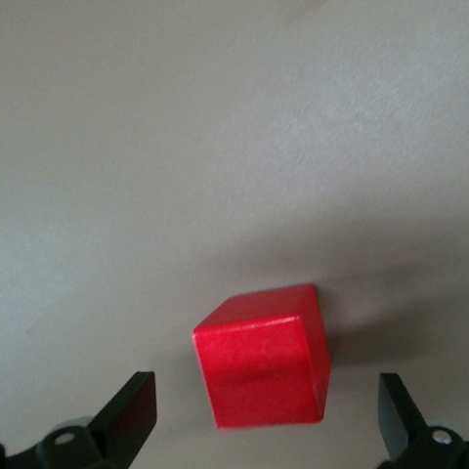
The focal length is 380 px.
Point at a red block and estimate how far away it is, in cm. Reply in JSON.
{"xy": [262, 349], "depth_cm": 15.3}
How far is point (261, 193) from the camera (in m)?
0.195
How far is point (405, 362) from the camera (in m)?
0.194
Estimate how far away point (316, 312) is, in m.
0.184
